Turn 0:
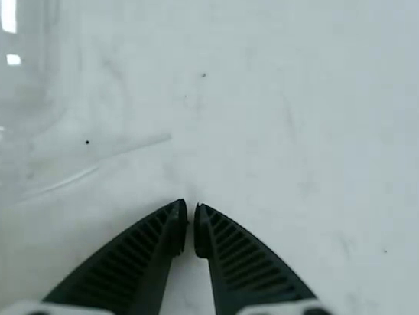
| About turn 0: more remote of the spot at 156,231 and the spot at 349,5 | The spot at 349,5. |
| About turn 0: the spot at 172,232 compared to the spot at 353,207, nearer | The spot at 172,232. |
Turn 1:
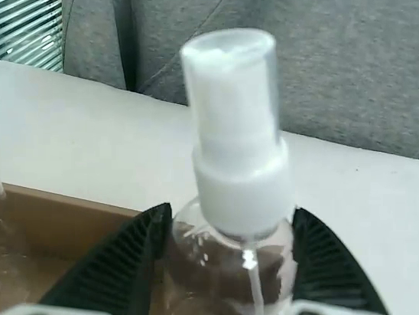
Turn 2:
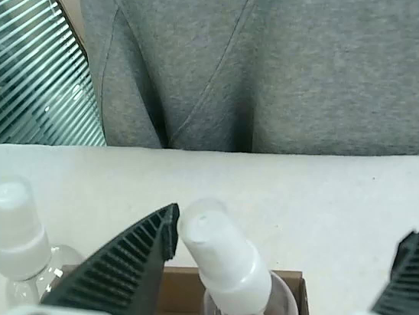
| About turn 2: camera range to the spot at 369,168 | 315mm. |
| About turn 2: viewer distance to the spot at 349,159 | 326mm. |
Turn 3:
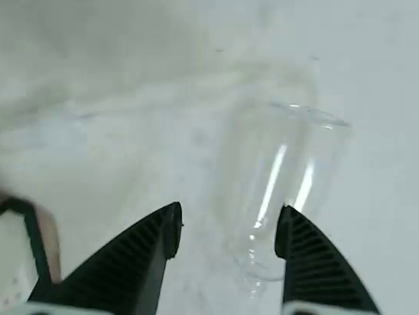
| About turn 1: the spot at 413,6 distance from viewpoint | 243mm. |
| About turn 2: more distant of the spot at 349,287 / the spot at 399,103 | The spot at 399,103. |
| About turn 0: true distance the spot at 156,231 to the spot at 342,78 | 136mm. |
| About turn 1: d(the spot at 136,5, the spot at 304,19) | 145mm. |
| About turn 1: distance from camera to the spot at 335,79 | 283mm. |
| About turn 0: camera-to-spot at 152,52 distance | 156mm. |
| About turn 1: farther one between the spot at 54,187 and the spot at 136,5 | The spot at 136,5. |
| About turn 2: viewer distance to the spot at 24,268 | 155mm. |
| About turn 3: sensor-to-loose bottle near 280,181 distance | 232mm. |
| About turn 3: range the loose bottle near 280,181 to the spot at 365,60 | 94mm. |
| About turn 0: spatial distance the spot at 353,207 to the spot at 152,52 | 127mm. |
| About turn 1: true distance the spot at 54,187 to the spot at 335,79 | 231mm. |
